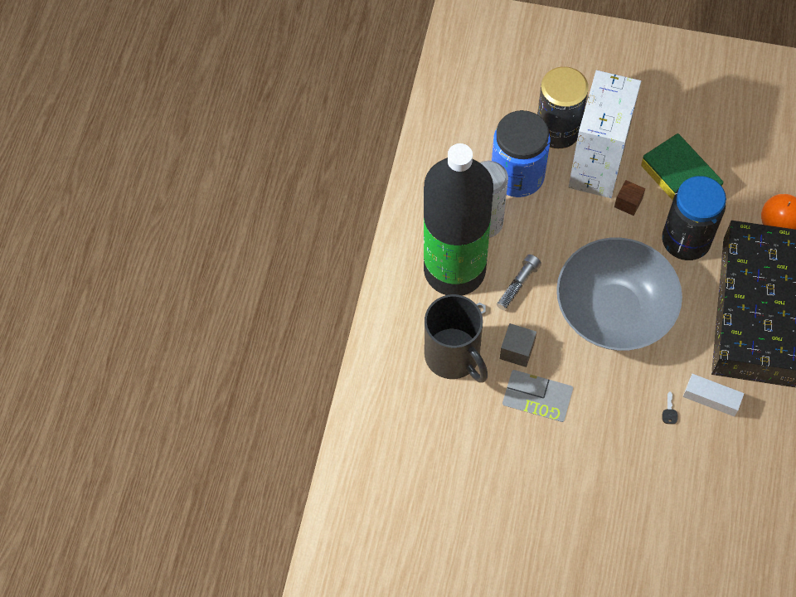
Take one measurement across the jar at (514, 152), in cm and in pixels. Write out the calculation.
Real size ≈ 7.7 cm
Edge pixels: (492, 149), (547, 158)
Size in the image = √((547 − 492)² + (158 − 149)²) = 56 px
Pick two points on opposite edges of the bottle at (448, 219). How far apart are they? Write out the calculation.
Real size ≈ 8.5 cm
Edge pixels: (424, 219), (490, 219)
Size in the image = 490 − 424 = 66 px
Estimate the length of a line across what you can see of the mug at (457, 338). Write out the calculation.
Real size ≈ 7.3 cm
Edge pixels: (424, 338), (481, 338)
Size in the image = 481 − 424 = 57 px
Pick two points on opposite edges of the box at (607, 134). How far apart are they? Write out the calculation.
Real size ≈ 6.4 cm
Edge pixels: (579, 127), (626, 139)
Size in the image = √((626 − 579)² + (139 − 127)²) = 49 px
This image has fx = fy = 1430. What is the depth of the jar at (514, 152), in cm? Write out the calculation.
Depth = focal length × real size ÷ size in the image = 1430 × 7.7 ÷ 56 = 196.6 cm
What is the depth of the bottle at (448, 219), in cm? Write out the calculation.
Depth = focal length × real size ÷ size in the image = 1430 × 8.5 ÷ 66 = 184.2 cm
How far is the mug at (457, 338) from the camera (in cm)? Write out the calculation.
Depth = focal length × real size ÷ size in the image = 1430 × 7.3 ÷ 57 = 183.1 cm
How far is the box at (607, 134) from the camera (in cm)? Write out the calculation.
Depth = focal length × real size ÷ size in the image = 1430 × 6.4 ÷ 49 = 186.8 cm
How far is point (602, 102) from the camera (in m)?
1.94
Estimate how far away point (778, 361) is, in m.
1.88
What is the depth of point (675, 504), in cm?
185.9
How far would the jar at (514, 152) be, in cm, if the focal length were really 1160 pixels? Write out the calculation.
Depth = focal length × real size ÷ size in the image = 1160 × 7.7 ÷ 56 = 159.5 cm
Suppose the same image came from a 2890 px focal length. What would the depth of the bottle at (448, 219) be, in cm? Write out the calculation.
Depth = focal length × real size ÷ size in the image = 2890 × 8.5 ÷ 66 = 372.2 cm
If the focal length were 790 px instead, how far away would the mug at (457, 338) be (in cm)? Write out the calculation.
Depth = focal length × real size ÷ size in the image = 790 × 7.3 ÷ 57 = 101.2 cm
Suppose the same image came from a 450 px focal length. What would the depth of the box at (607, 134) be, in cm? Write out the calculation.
Depth = focal length × real size ÷ size in the image = 450 × 6.4 ÷ 49 = 58.8 cm
